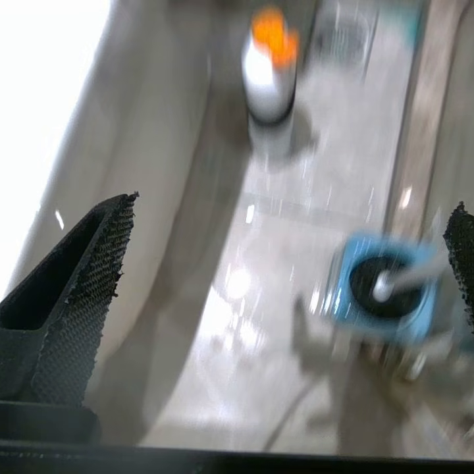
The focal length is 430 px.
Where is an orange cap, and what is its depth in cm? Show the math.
Pixel: (278, 40)
Edges: (260, 47), (287, 29)
Size in pixels = √((287 - 260)² + (47 - 29)²) = 32 px
Actual size ≈ 2.9 cm
Distance from the camera = focal length · actual size / size in pixels = 430 · 2.9 / 32 = 39.0 cm
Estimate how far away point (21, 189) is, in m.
0.231
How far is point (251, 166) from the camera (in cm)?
64.6
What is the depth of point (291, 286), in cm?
61.9
